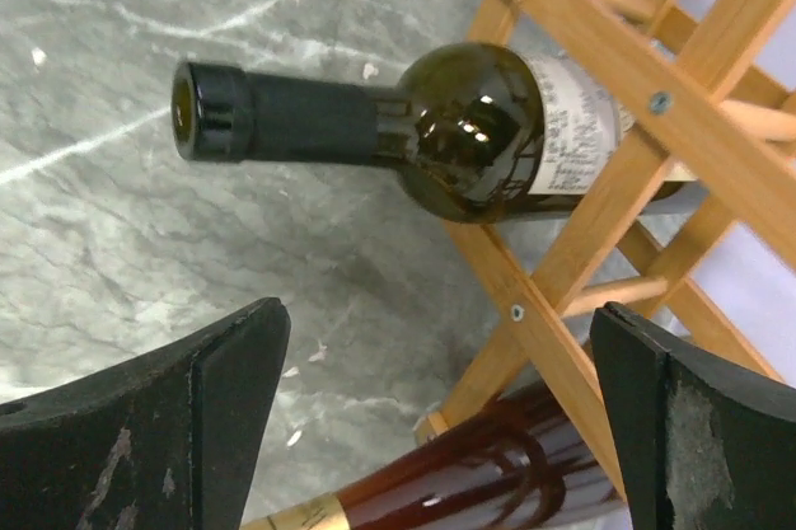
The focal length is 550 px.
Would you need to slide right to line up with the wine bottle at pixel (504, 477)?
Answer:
Yes.
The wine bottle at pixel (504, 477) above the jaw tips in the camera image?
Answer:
No.
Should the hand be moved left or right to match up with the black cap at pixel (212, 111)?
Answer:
The answer is left.
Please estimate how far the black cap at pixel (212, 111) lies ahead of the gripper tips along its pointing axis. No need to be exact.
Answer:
Still 5 cm.
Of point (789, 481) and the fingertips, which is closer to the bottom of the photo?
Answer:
Point (789, 481) is closer to the bottom edge than the fingertips.
